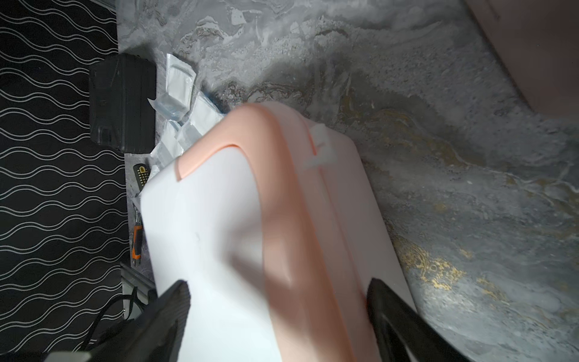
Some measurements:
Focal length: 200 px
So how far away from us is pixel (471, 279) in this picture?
~7 in
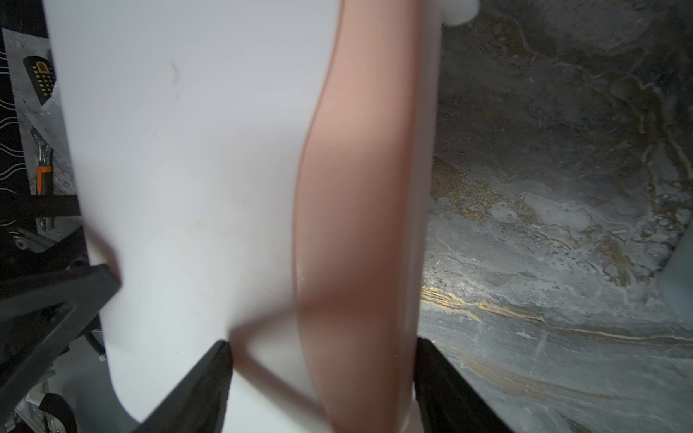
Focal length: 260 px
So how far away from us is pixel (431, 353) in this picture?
~3 in
